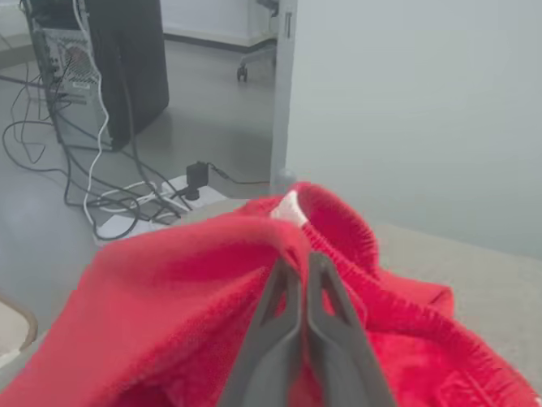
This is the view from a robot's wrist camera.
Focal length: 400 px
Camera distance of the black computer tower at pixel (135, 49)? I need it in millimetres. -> That's 1316 millimetres.
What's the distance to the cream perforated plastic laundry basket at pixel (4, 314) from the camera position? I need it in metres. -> About 0.613 metres.
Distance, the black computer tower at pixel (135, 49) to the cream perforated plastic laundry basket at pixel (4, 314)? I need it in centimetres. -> Approximately 96.2 centimetres.
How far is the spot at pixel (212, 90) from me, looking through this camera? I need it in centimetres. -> Looks like 190.6 centimetres.
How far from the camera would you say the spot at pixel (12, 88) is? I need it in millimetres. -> I'd estimate 1808 millimetres.
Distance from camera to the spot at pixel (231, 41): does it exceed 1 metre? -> Yes.
